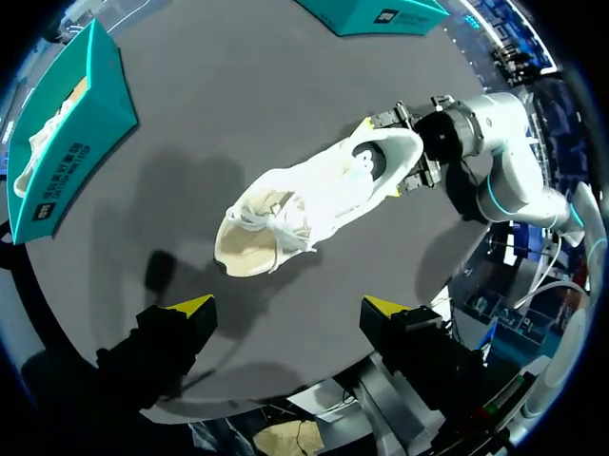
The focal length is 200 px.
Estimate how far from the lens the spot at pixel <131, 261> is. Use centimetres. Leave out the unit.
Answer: 24.9
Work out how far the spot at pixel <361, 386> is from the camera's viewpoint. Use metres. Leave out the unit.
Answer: 0.565
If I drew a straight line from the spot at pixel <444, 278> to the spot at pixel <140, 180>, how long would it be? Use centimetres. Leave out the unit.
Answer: 63.9
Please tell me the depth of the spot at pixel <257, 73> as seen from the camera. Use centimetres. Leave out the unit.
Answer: 25.1
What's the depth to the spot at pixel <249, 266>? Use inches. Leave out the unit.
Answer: 9.0
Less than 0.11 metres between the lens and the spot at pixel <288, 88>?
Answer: no
